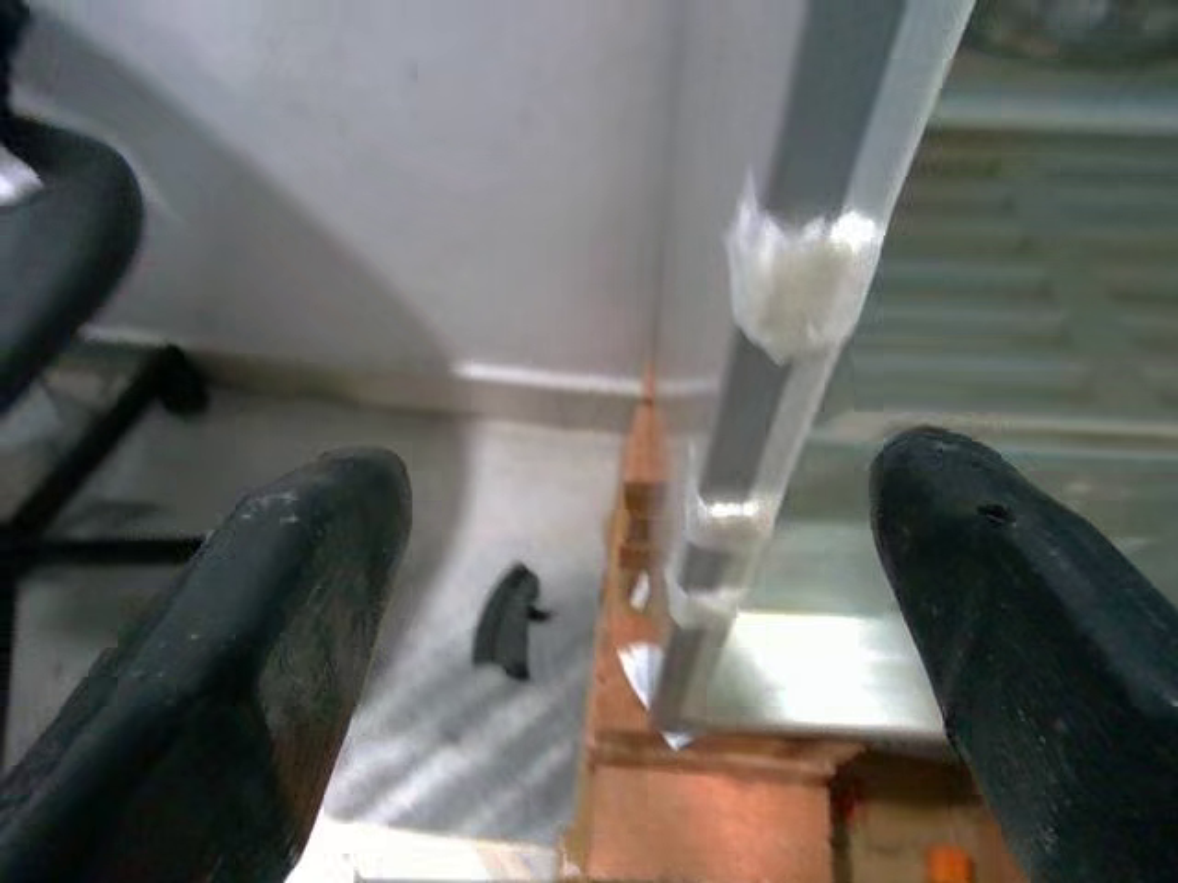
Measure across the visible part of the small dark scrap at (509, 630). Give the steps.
Actual span: about 11.0 cm
Edges: (498, 665), (530, 571)
Span in pixels = sqrt((530 - 498)^2 + (665 - 571)^2) = 99 px
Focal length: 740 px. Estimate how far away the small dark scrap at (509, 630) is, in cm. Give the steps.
Depth = focal length * actual span / span in pixels = 740 * 11.0 / 99 = 82.2 cm
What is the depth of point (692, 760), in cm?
65.1
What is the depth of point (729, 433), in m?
0.24
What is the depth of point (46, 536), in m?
0.87
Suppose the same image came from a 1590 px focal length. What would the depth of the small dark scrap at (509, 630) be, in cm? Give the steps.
Depth = focal length * actual span / span in pixels = 1590 * 11.0 / 99 = 176.7 cm
